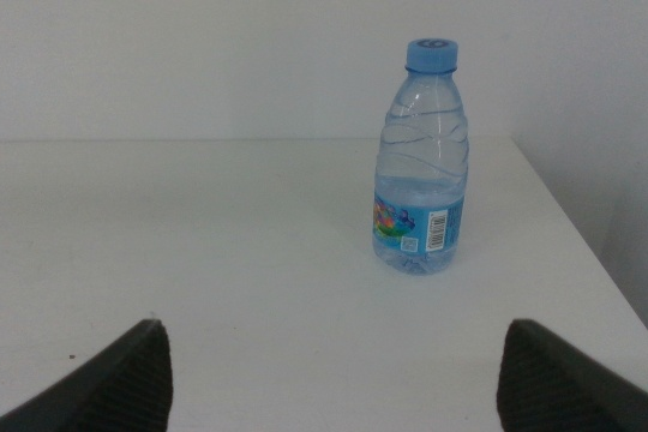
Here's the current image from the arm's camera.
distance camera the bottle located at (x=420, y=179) 36.1 centimetres
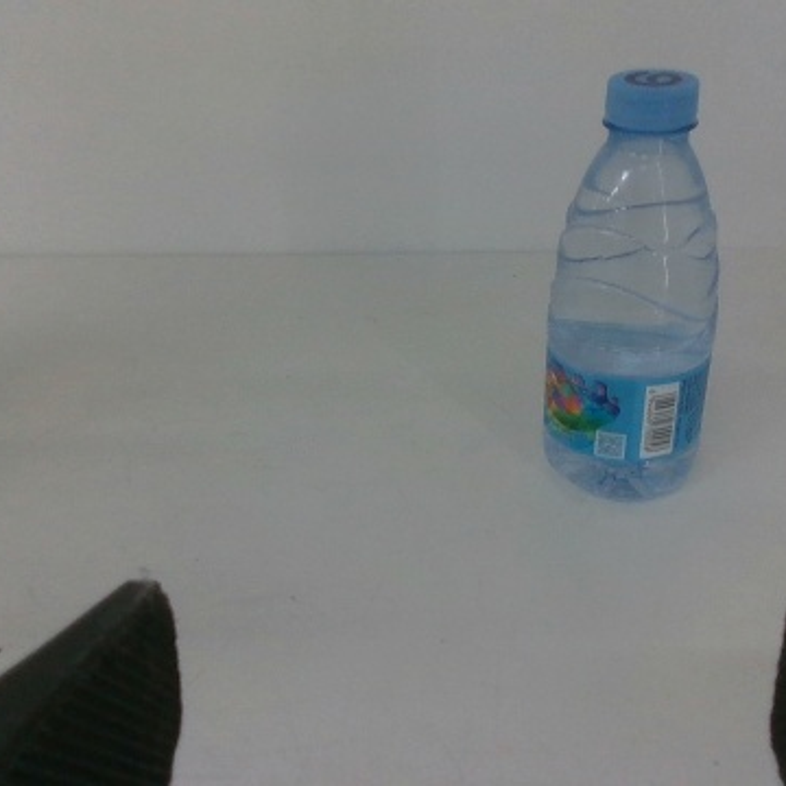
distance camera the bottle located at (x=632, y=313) 35.9 centimetres
